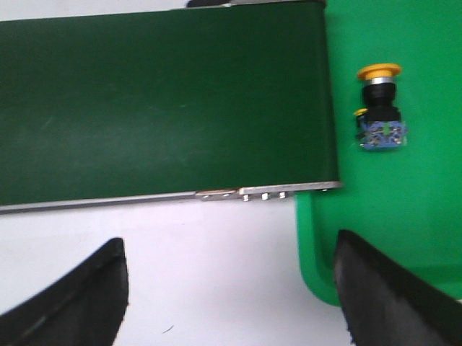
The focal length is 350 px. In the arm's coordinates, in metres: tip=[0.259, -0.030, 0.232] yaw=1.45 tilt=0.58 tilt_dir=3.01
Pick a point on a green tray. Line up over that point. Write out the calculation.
Green tray: at (400, 200)
Going straight down, the gripper lands at: (235, 251)
Error right in the image ≈ 0.154 m
Error up in the image ≈ 0.044 m
Image right, in the arm's axes = (cos(yaw), sin(yaw)) = (cos(1.45), sin(1.45)) = (0.121, 0.993)
Image up, in the arm's axes = (-sin(yaw), cos(yaw)) = (-0.993, 0.121)
Move = error right × image right + error up × image up = 0.154 × (0.121, 0.993) + 0.044 × (-0.993, 0.121) = (-0.025, 0.158) m
Goal = tip + move = (0.259, -0.030) + (-0.025, 0.158) = (0.234, 0.128) m
Distance to move = √((-0.025)² + 0.158²) = 0.160 m
Already lined up (within 0.02 m)? 0.160 ≥ 0.02, so no
